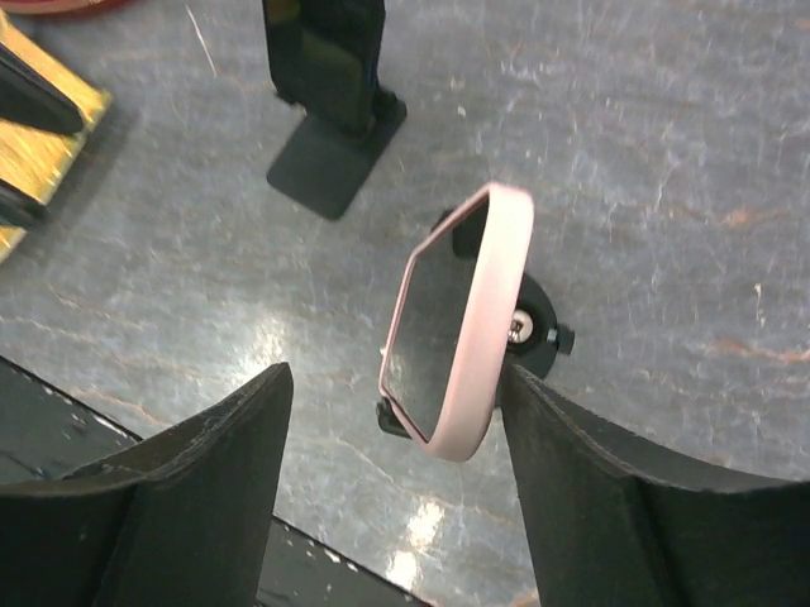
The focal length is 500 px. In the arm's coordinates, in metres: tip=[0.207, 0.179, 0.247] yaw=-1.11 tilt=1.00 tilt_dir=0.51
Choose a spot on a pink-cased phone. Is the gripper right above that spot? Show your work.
Pink-cased phone: at (465, 416)
Going straight down, the gripper lands at: (422, 371)
Offset right in the image ≈ 0.020 m
Offset up in the image ≈ -0.012 m
Image right, in the arm's axes = (cos(yaw), sin(yaw)) = (cos(-1.11), sin(-1.11)) = (0.445, -0.896)
Image up, in the arm's axes = (-sin(yaw), cos(yaw)) = (0.896, 0.445)
Move = offset right * image right + offset up * image up = 0.020 * (0.445, -0.896) + (-0.012) * (0.896, 0.445) = (-0.002, -0.023) m
Goal = tip + move = (0.207, 0.179) + (-0.002, -0.023) = (0.205, 0.156) m
Length of the move = sqrt((-0.002)^2 + (-0.023)^2) = 0.023 m
Lined up (within 0.02 m)? 0.023 >= 0.02, so no
